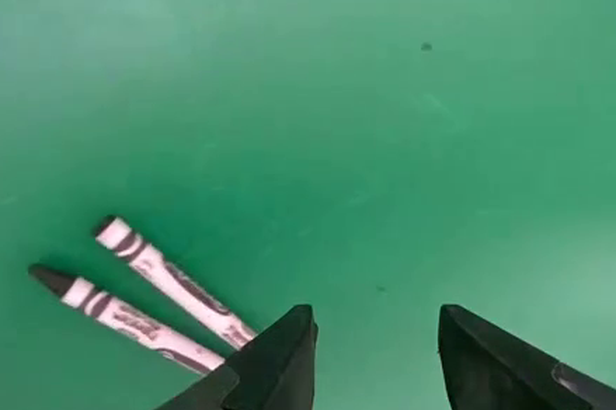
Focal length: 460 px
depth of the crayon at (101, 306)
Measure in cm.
~13.7 cm
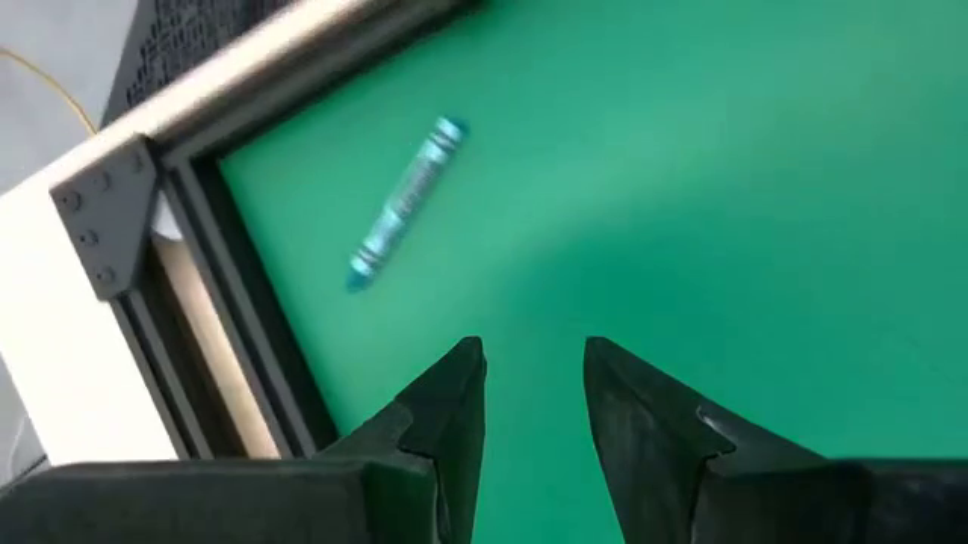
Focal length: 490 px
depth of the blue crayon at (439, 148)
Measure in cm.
~21.9 cm
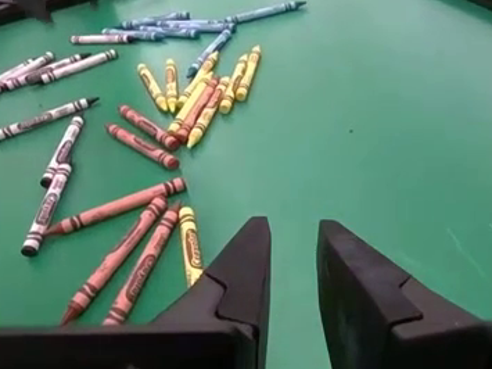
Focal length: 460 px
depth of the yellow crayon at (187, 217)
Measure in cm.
~27.3 cm
